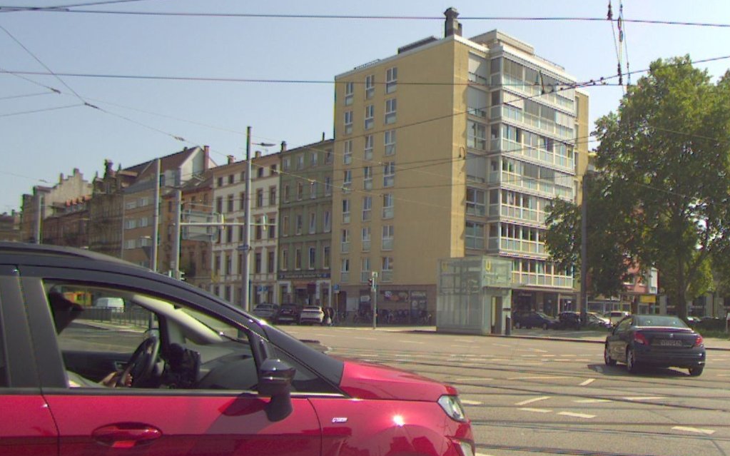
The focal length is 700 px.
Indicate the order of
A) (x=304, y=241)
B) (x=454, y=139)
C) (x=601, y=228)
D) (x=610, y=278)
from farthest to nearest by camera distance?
(x=304, y=241) → (x=454, y=139) → (x=601, y=228) → (x=610, y=278)

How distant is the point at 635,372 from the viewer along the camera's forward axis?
1480 centimetres

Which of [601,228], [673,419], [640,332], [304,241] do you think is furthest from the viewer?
[304,241]

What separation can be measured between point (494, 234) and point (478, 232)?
57.5 inches

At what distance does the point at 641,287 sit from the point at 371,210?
114ft

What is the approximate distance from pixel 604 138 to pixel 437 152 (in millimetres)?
13940

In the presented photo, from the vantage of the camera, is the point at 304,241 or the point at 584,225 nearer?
the point at 584,225

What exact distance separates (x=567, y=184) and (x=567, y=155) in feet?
9.02

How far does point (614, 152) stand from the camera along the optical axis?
58631 mm

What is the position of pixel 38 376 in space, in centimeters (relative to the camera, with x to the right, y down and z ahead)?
(-159, 70, 355)

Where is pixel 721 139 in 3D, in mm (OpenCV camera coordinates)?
(23108, -5530, 44217)

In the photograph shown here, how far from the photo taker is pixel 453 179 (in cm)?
5722

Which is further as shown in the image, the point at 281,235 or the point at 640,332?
the point at 281,235

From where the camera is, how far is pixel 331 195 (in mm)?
68272

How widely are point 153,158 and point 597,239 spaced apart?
3117cm

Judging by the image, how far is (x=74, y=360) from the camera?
12.5ft

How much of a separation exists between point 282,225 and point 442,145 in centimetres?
2397

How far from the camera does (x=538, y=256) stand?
6246 centimetres

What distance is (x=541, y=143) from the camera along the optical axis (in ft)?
208

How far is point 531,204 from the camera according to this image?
6192 cm

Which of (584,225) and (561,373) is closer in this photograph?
(561,373)

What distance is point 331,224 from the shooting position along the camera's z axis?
223 ft

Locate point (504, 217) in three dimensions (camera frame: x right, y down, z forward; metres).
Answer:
(11.93, -0.90, 59.17)
